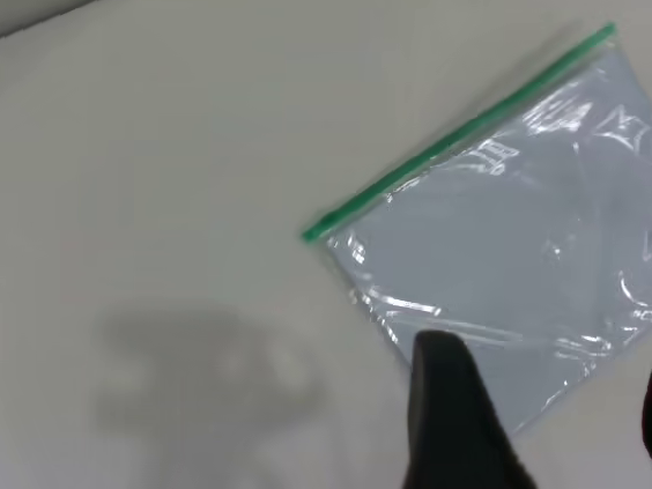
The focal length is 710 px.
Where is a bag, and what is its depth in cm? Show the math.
Location: (513, 268)
Opposite edges: (456, 129), (611, 355)
Span in the image = √((611 - 456)² + (355 - 129)²) = 274 px
Real span ≈ 23.0 cm
Distance from the camera = focal length · real span / span in the image = 710 · 23.0 / 274 = 59.6 cm
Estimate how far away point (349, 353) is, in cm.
58.4
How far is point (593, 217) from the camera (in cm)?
62.1
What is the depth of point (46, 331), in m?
0.567
